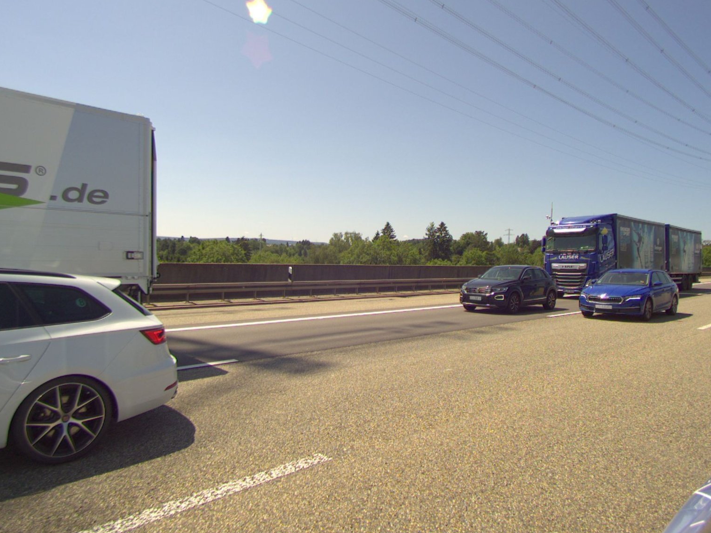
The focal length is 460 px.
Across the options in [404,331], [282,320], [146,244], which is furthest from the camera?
[282,320]

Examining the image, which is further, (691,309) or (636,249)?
(636,249)

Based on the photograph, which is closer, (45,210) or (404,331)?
(45,210)

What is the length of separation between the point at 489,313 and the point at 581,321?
8.65 feet

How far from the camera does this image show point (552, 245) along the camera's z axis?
73.4ft

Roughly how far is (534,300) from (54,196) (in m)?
13.8

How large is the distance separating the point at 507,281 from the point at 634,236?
12751 millimetres

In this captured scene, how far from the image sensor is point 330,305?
16.9 m

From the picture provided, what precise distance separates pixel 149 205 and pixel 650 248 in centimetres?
2626

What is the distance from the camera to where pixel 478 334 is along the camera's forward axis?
10068mm

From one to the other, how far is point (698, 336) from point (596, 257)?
11268 millimetres

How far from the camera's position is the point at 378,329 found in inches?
419

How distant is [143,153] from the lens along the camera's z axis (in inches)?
277

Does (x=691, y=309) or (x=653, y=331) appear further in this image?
(x=691, y=309)

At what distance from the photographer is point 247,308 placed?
15.1 metres

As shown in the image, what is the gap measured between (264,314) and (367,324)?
342cm

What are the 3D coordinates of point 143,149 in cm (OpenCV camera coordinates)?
(-329, -174, 705)

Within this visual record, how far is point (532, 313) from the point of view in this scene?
1490 cm

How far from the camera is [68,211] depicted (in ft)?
21.3

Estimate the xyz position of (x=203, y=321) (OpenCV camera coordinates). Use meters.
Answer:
(-3.86, 1.36, 11.66)

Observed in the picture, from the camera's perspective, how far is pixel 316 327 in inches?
432

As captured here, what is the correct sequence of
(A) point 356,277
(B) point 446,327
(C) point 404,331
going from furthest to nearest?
(A) point 356,277
(B) point 446,327
(C) point 404,331

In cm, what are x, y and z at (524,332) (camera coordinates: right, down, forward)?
(374, 142, 1047)
